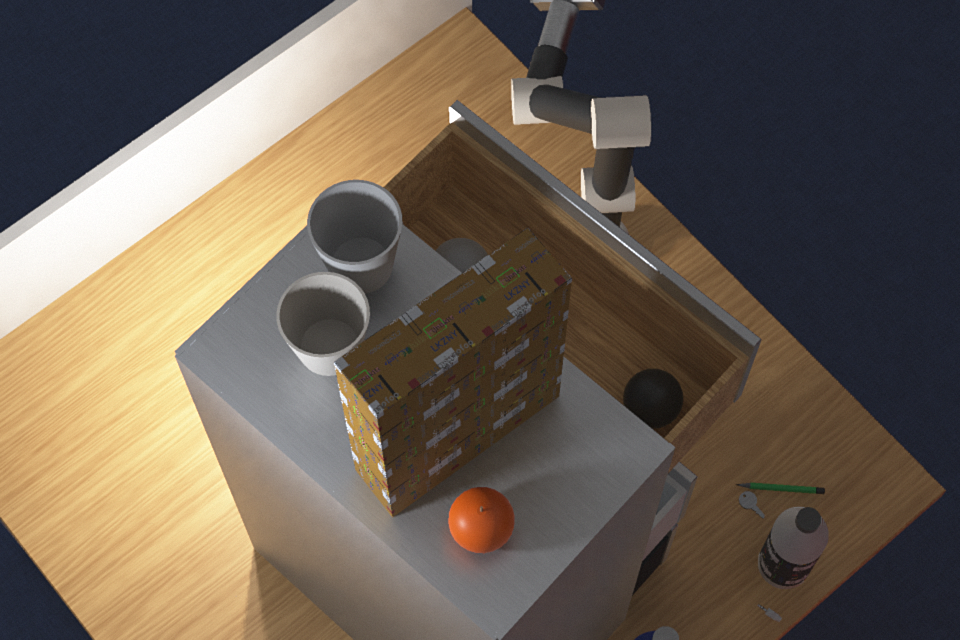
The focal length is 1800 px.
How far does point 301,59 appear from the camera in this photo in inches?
99.11

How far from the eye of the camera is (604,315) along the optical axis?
6.492 feet

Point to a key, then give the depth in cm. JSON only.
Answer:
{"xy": [750, 502], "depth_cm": 242.2}

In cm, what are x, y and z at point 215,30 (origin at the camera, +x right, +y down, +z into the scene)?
(-52.2, -57.2, 356.0)

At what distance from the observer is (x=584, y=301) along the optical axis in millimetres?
1986

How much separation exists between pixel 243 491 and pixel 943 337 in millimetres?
1647

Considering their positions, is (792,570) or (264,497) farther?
(792,570)

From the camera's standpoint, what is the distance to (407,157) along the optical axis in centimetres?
263.7

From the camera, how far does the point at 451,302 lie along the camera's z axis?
1.50 m

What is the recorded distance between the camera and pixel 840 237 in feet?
11.08

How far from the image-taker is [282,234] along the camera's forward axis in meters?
2.59

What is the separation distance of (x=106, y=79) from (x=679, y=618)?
1746mm

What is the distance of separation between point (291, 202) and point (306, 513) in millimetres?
805

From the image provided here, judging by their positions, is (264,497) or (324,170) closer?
(264,497)

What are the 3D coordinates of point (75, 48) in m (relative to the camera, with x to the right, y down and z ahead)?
(-0.795, -0.534, 3.544)

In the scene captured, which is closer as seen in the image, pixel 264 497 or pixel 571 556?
pixel 571 556

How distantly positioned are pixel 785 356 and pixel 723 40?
1.20 metres

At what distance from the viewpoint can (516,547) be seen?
5.593 feet
